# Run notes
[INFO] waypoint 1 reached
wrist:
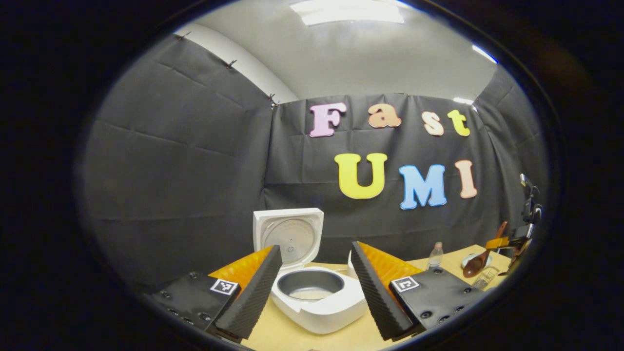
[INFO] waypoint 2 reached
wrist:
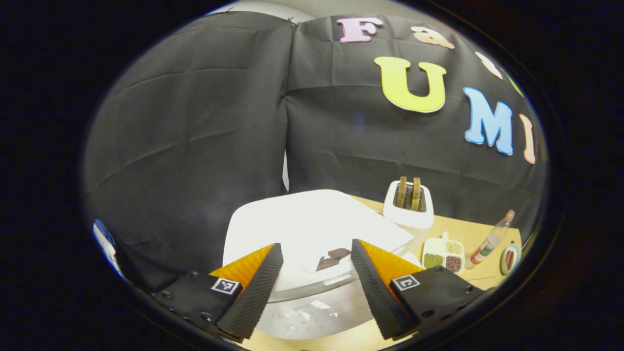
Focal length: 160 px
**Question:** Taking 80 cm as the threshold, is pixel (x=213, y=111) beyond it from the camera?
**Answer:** no

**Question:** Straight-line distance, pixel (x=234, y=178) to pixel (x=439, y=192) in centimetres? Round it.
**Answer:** 86 cm

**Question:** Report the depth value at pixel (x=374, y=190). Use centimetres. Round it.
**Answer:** 62 cm

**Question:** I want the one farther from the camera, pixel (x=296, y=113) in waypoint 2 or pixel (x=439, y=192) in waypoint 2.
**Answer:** pixel (x=296, y=113) in waypoint 2

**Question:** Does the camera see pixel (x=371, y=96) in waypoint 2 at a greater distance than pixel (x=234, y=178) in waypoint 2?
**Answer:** no

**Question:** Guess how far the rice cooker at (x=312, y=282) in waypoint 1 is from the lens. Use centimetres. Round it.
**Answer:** 47 cm

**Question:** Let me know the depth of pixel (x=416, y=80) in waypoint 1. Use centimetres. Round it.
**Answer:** 167 cm

